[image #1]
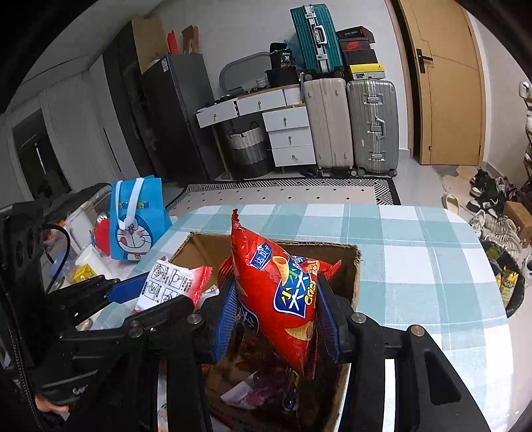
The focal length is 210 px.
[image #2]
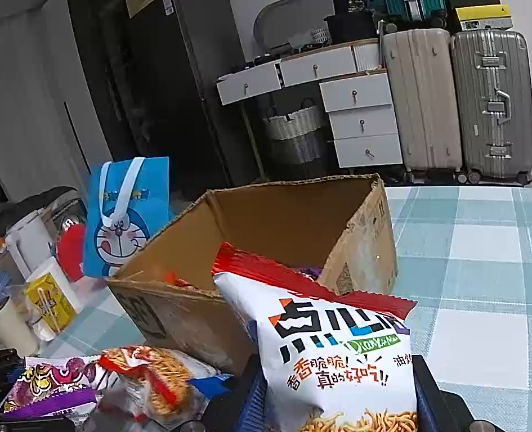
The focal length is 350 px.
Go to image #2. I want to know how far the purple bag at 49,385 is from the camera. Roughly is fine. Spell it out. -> twenty centimetres
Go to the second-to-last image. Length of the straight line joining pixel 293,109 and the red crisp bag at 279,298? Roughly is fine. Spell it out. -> one hundred seventy-five centimetres
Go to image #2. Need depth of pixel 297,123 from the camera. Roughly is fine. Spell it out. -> two hundred ten centimetres
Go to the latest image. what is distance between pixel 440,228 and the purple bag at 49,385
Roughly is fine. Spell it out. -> forty-six centimetres
